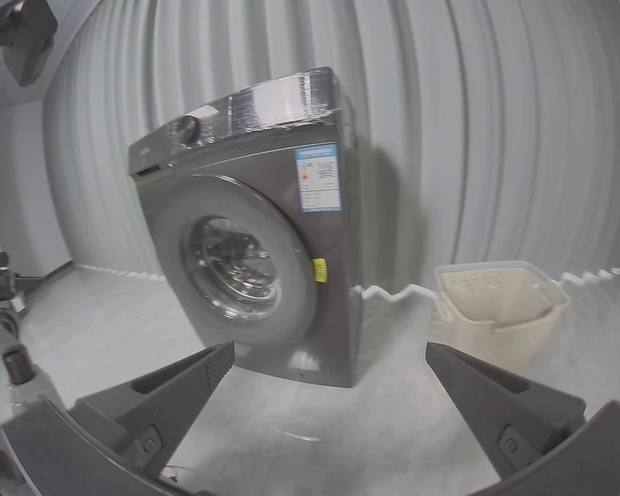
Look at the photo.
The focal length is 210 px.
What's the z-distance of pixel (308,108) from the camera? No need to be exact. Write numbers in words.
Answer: eleven inches
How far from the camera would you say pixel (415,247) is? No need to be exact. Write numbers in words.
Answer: thirty-five inches
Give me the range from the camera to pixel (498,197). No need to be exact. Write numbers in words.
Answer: twenty-six inches
